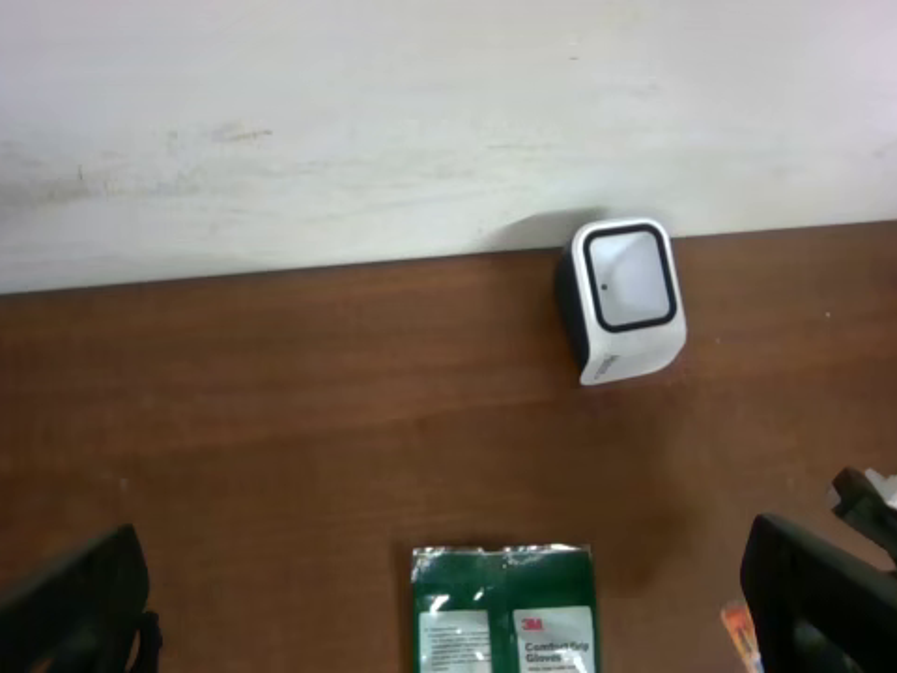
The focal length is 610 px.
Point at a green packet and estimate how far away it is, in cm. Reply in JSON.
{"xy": [503, 601], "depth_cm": 45.4}
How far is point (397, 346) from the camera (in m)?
0.532
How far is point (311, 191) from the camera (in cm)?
45.3
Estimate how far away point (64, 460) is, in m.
0.460
